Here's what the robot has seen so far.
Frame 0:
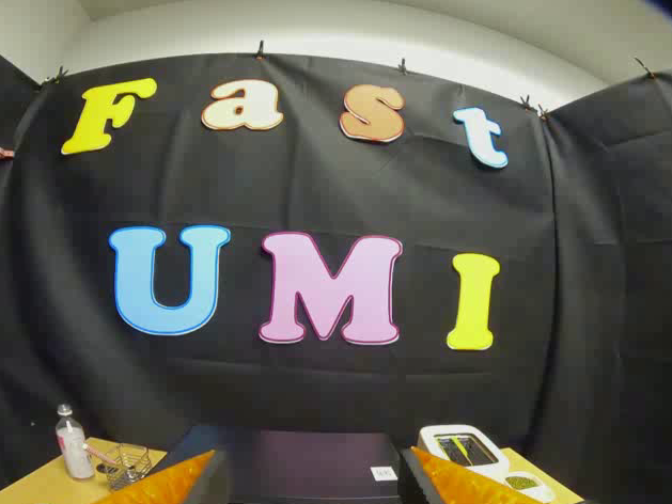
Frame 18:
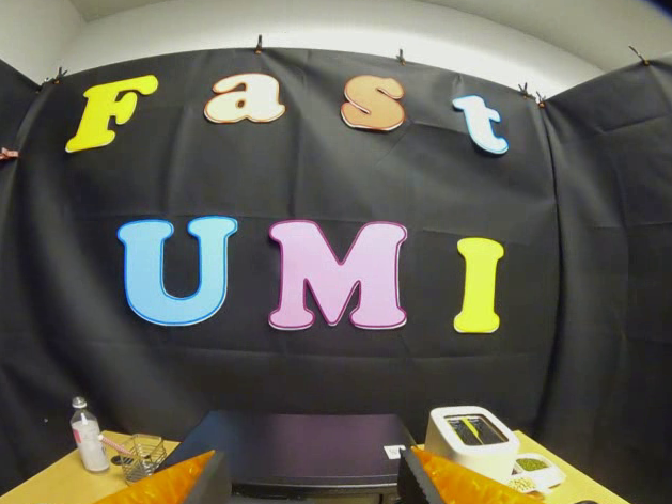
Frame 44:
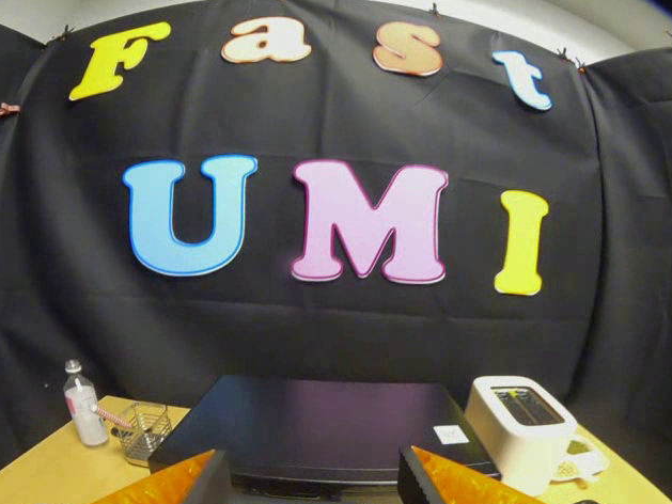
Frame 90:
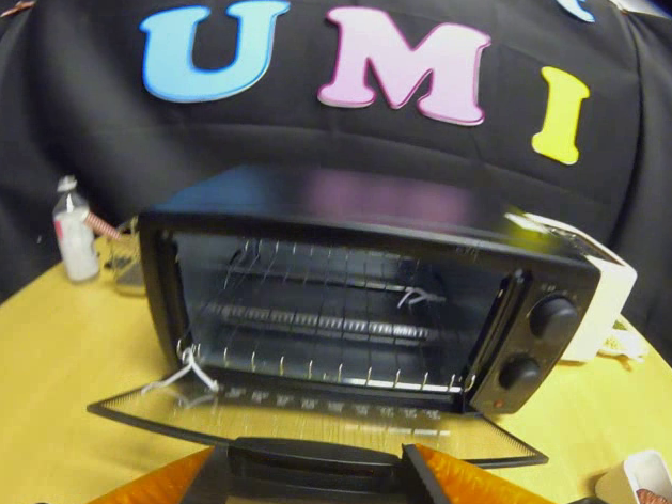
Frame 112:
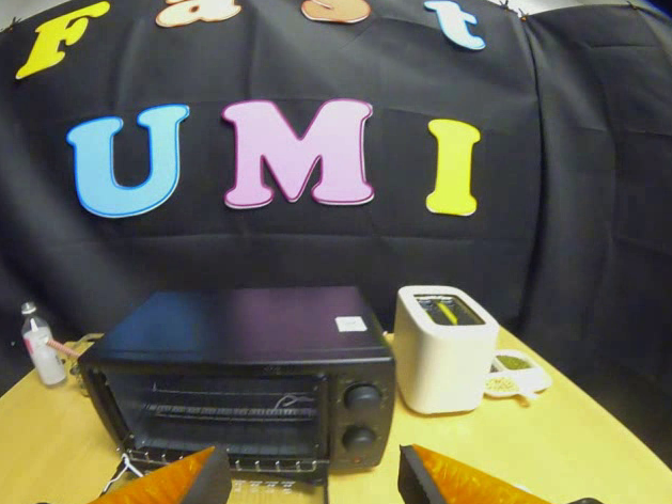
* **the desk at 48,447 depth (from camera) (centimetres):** 31
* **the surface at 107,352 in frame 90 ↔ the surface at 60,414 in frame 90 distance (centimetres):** 11
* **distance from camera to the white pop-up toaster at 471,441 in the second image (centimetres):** 44
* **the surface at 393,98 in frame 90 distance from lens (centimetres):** 67
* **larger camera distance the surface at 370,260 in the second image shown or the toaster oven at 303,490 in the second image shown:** surface at 370,260 in the second image shown
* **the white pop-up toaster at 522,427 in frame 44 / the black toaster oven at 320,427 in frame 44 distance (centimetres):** 27
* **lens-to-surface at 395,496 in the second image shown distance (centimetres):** 28
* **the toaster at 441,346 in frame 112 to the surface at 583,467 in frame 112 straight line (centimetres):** 30
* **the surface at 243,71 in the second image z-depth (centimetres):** 96
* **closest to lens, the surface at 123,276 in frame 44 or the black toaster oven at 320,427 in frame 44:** black toaster oven at 320,427 in frame 44
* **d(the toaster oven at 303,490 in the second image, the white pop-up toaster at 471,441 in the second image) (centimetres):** 30
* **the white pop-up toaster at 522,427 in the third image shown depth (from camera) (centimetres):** 35
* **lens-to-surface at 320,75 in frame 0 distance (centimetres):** 102
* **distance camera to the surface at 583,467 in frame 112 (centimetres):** 29
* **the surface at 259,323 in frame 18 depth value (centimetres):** 83
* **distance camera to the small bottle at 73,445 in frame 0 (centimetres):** 42
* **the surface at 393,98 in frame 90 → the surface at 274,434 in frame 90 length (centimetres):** 72
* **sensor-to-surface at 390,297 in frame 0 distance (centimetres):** 90
